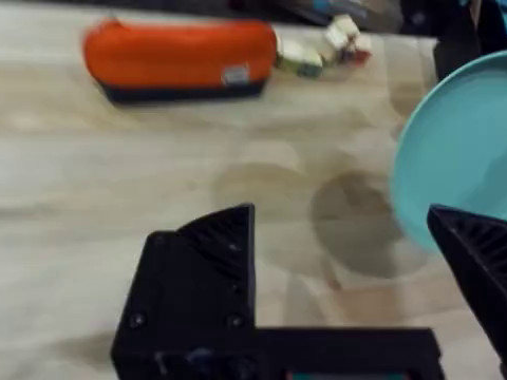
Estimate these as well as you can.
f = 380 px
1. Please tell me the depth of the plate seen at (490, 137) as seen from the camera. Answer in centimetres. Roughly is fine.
Approximately 33 cm.
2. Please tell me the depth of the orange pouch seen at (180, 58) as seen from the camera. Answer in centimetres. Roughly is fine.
Approximately 44 cm.
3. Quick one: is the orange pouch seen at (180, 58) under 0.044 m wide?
No
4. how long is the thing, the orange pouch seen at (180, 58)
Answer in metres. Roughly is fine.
It measures roughly 0.23 m.
